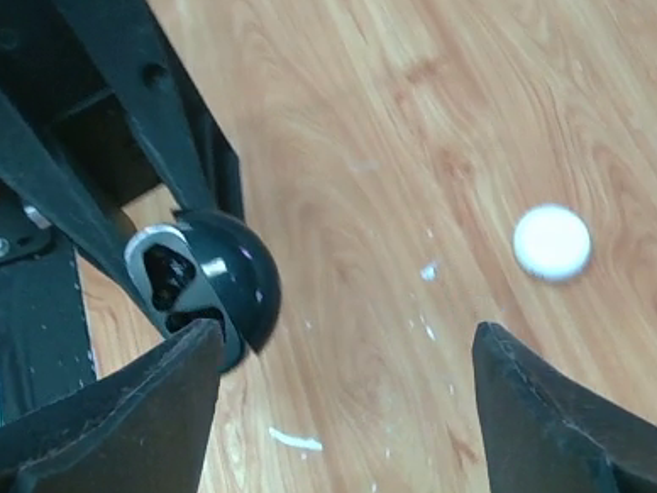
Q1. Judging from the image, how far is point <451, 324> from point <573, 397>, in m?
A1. 0.325 metres.

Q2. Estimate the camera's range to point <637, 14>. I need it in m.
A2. 0.508 metres.

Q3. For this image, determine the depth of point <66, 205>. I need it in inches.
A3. 8.0 inches.

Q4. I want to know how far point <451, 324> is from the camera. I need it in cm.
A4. 41.8 centimetres.

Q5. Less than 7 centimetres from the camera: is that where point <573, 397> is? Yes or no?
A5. No.

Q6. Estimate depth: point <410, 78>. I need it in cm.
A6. 50.5 centimetres.

